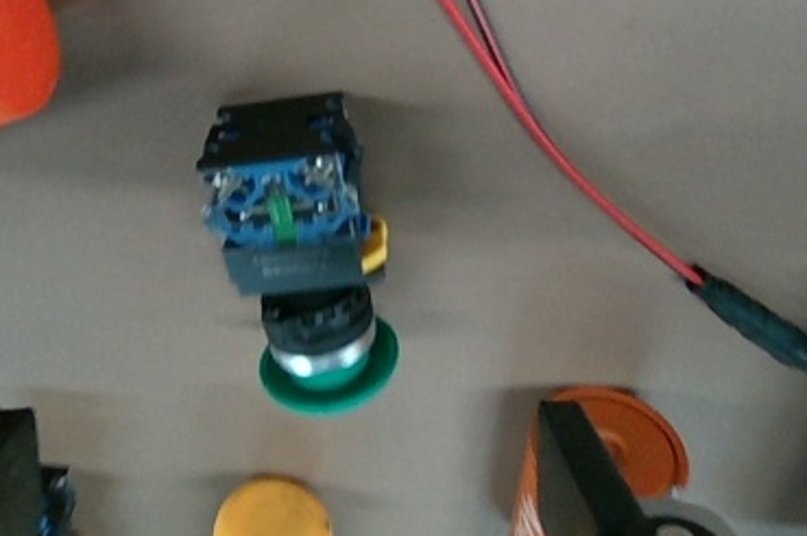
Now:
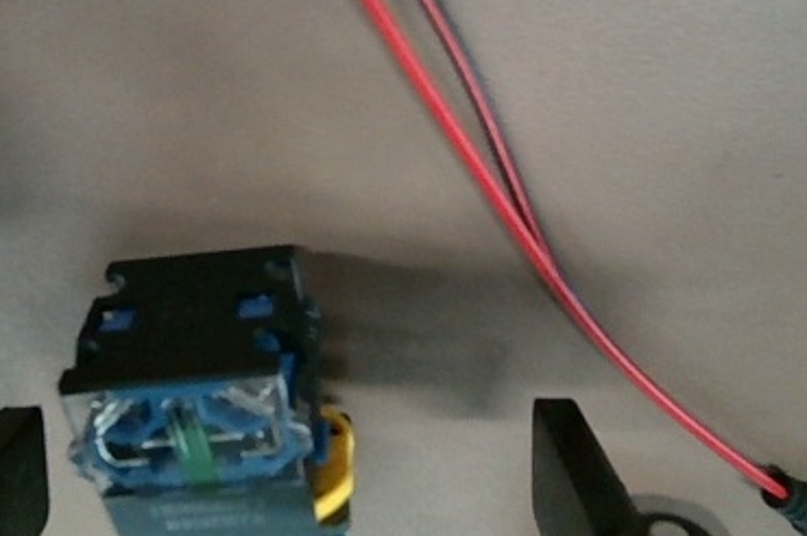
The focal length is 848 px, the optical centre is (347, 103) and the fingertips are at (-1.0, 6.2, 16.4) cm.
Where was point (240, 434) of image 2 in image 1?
[312, 203]
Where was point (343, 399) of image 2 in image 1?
[378, 210]
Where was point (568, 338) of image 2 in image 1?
[534, 158]
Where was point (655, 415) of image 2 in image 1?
[598, 215]
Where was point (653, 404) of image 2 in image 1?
[597, 207]
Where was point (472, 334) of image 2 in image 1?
[467, 157]
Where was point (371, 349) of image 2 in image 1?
[397, 170]
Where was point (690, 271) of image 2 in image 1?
[615, 104]
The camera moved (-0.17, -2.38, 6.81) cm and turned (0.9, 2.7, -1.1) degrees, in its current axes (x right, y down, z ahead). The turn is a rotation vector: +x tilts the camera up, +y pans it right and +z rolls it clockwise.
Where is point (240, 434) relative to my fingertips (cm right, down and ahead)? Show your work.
Same point in image 1: (312, 203)
Lens distortion: small
Without the rotation = (312, 203) rotated by (-0.9, -2.7, 1.1) degrees = (270, 216)
Shift in y = 216 − 434 = -218 px
Pixels from centre = 216 − 103 = 113 px
Depth = (focal length × move down − pixels from centre × move ahead) / shift = (848 × (-2.38) − 113 × 6.81) / (-218) = (-2018.24 − 769.53) / (-218) = -2787.77 / (-218) = 12.8 cm
Right of the camera = (x − centre x) × depth / focal length = (240 − 347) × 12.8 / 848 = -1.6 cm
Down from the camera = (y − centre y) × depth / focal length = (434 − 103) × 12.8 / 848 = 5.0 cm
From the fingertips = (right, down, depth) − fingertips = (-1.6, 5.0, 12.8) − (-1.0, 6.2, 16.4) = (-0.6, -1.2, -3.6) cm
Between the fingers? maybe
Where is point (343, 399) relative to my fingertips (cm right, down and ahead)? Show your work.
Same point in image 1: (378, 210)
Lens distortion: small
Without the rotation = (378, 210) rotated by (-0.9, -2.7, 1.1) degrees = (336, 224)
Shift in y = 224 − 399 = -175 px
Pixels from centre = 224 − 103 = 121 px
Depth = (focal length × move down − pixels from centre × move ahead) / shift = (848 × (-2.38) − 121 × 6.81) / (-175) = (-2018.24 − 824.01) / (-175) = -2842.25 / (-175) = 16.2 cm
Right of the camera = (x − centre x) × depth / focal length = (343 − 347) × 16.2 / 848 = -0.1 cm
Down from the camera = (y − centre y) × depth / focal length = (399 − 103) × 16.2 / 848 = 5.7 cm
From the fingertips = (right, down, depth) − fingertips = (-0.1, 5.7, 16.2) − (-1.0, 6.2, 16.4) = (0.9, -0.5, -0.2) cm
Between the fingers? yes
